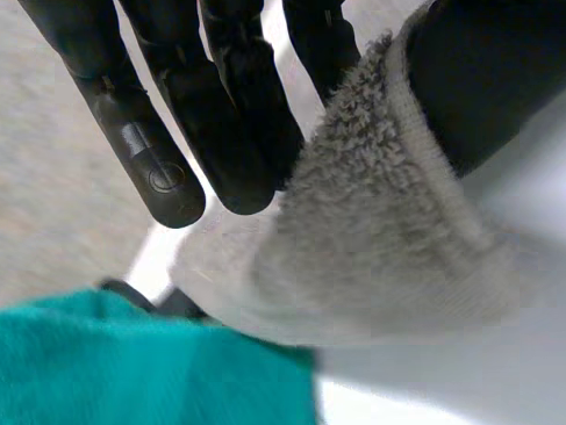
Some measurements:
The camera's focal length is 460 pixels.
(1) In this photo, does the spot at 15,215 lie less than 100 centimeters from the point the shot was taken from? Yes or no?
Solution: Yes
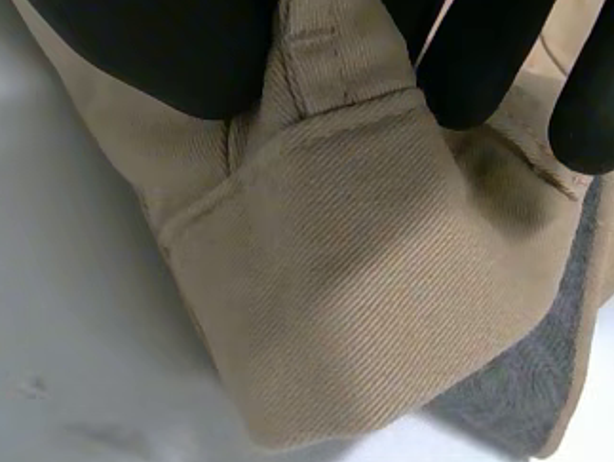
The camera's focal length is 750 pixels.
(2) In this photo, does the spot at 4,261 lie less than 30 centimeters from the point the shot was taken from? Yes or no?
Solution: Yes
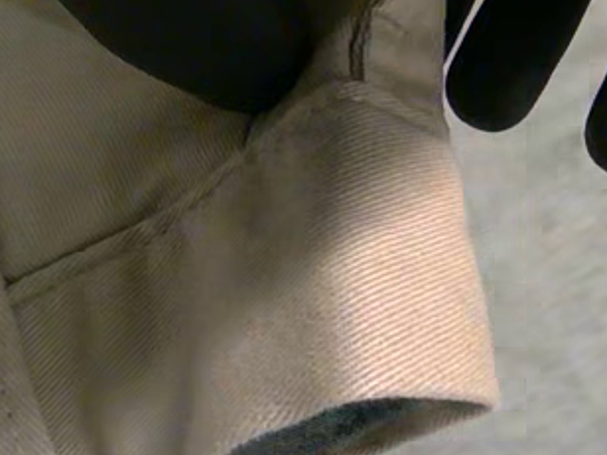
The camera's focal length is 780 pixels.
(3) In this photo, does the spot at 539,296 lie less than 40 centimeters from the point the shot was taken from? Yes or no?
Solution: No
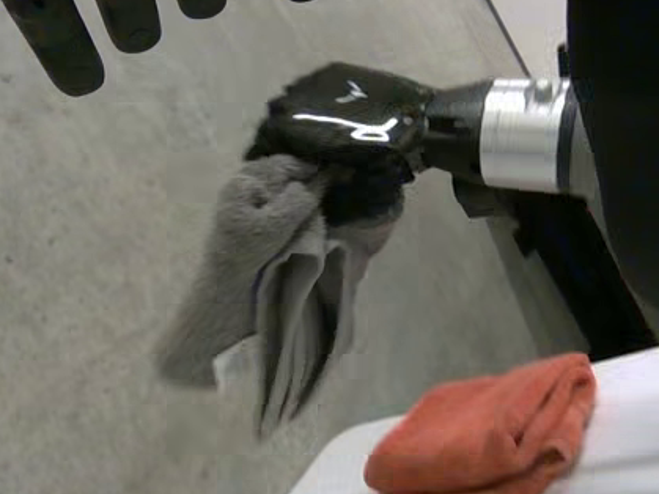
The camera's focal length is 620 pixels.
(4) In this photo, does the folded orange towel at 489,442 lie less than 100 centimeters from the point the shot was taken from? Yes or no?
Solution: Yes
